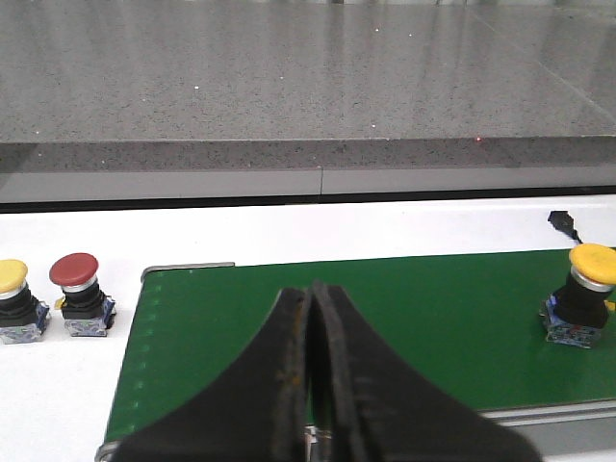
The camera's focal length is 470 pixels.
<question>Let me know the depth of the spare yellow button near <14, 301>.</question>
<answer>Roughly 0.398m</answer>
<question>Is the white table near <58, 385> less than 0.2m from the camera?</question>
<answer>No</answer>
